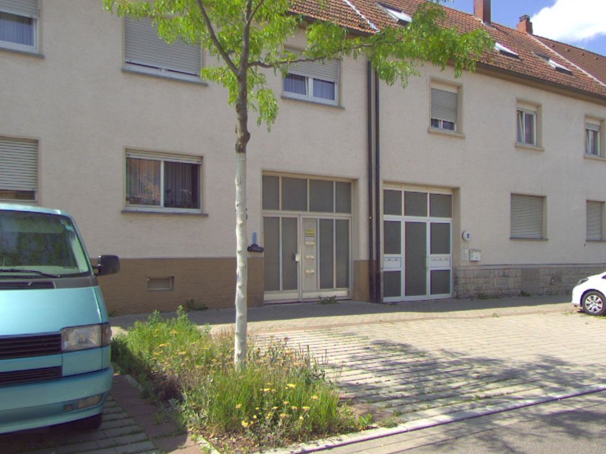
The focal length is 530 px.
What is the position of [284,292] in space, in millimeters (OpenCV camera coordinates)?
(-490, 1593, 13319)

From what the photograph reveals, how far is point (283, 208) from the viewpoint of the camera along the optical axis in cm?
1338

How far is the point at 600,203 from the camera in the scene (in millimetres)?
21330

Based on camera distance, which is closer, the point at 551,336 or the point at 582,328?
the point at 551,336

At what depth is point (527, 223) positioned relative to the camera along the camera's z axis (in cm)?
1883

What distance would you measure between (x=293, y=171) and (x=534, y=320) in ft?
21.1

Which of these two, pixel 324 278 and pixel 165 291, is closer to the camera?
pixel 165 291

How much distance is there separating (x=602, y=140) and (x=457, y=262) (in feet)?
31.0

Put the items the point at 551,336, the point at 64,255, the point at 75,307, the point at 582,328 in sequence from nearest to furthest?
the point at 75,307
the point at 64,255
the point at 551,336
the point at 582,328

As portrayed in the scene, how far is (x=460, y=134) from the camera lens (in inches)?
660

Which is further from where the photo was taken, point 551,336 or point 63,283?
point 551,336

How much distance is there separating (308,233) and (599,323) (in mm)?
6746

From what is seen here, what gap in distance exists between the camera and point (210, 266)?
11873 mm

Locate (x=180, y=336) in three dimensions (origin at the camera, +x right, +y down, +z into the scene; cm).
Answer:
(-153, 132, 648)

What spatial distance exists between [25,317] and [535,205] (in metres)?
18.7

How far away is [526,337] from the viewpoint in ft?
30.1

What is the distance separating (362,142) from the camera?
47.9ft

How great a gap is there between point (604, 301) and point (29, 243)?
12.8 m

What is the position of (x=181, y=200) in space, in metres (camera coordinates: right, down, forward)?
(-2.81, -0.58, 12.05)

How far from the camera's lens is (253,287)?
12.5 m

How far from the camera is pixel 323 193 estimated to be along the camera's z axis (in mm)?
14127

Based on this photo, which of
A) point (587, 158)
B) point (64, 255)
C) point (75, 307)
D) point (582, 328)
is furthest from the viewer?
point (587, 158)

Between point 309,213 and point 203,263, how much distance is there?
11.0 feet
